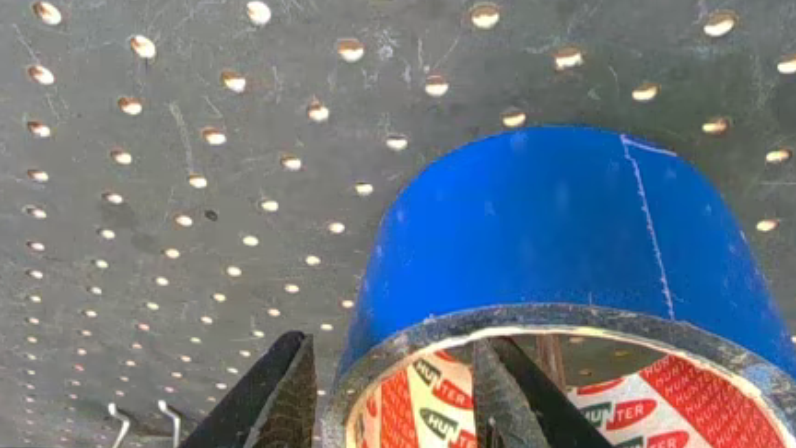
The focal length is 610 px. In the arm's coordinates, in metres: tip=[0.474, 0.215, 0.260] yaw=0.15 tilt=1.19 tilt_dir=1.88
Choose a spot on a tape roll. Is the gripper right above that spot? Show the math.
Tape roll: at (562, 233)
Going straight down, the gripper lands at: (394, 340)
Error right in the picture ≈ 0.030 m
Error up in the picture ≈ 0.016 m
Picture right, in the arm's axes = (cos(yaw), sin(yaw)) = (cos(0.15), sin(0.15)) = (0.989, 0.149)
Picture up, in the arm's axes = (-sin(yaw), cos(yaw)) = (-0.149, 0.989)
Move = error right × picture right + error up × picture up = 0.030 × (0.989, 0.149) + 0.016 × (-0.149, 0.989) = (0.027, 0.020) m
Goal = tip + move = (0.474, 0.215) + (0.027, 0.020) = (0.501, 0.235) m
Length of the move = √(0.027² + 0.020²) = 0.034 m
Lined up (within 0.02 m)? 0.034 ≥ 0.02, so no
